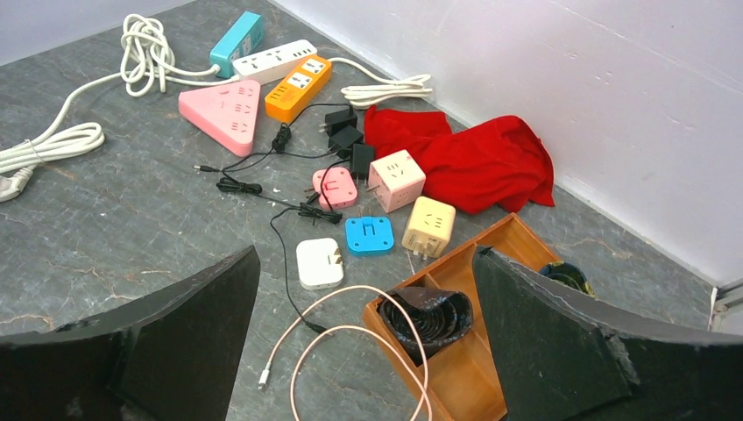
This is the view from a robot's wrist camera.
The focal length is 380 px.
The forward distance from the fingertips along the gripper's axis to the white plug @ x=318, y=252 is 7.5 in.
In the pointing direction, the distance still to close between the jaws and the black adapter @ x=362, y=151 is 14.0 in.
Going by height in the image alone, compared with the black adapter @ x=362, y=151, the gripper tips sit lower.
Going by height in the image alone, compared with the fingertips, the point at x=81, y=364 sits lower.
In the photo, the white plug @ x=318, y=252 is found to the left of the gripper.
